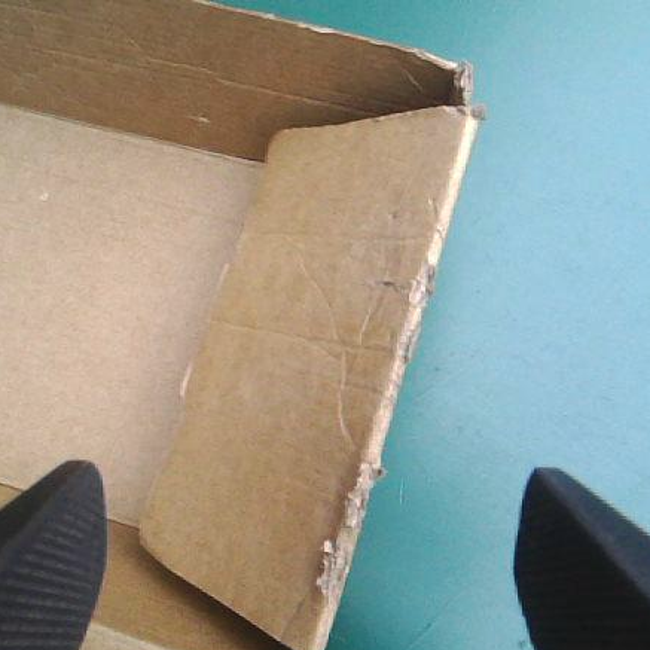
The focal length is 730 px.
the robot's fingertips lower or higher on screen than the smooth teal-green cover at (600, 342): lower
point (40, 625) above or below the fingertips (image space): below
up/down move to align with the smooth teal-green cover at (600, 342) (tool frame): 0.051m down
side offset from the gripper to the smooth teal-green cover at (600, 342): 0.129m to the right
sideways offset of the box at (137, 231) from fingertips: 0.080m to the left
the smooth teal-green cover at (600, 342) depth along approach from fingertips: 0.200m
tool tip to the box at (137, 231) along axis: 0.237m
